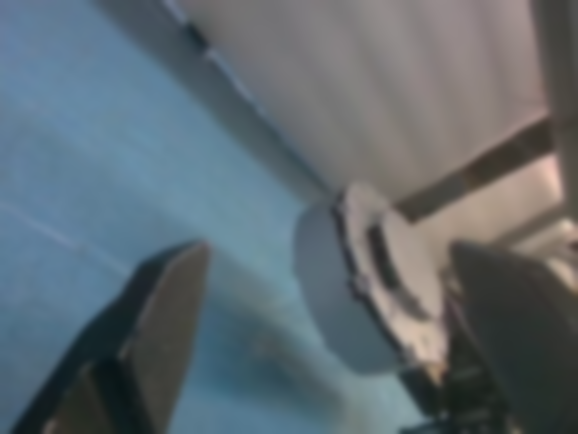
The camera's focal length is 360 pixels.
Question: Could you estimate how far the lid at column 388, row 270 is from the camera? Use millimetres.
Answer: ~153mm

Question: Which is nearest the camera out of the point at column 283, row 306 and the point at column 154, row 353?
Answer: the point at column 154, row 353

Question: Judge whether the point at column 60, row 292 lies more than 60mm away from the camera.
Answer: yes

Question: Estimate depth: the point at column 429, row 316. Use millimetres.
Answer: ~160mm

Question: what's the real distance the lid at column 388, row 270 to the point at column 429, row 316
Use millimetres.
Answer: ~31mm

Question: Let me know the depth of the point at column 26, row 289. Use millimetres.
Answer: ~118mm

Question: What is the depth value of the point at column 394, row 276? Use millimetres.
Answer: ~151mm

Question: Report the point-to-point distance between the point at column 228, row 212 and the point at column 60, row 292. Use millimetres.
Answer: ~169mm

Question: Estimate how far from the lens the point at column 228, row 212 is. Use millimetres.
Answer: ~290mm

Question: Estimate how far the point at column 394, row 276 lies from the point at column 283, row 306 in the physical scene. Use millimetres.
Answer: ~138mm

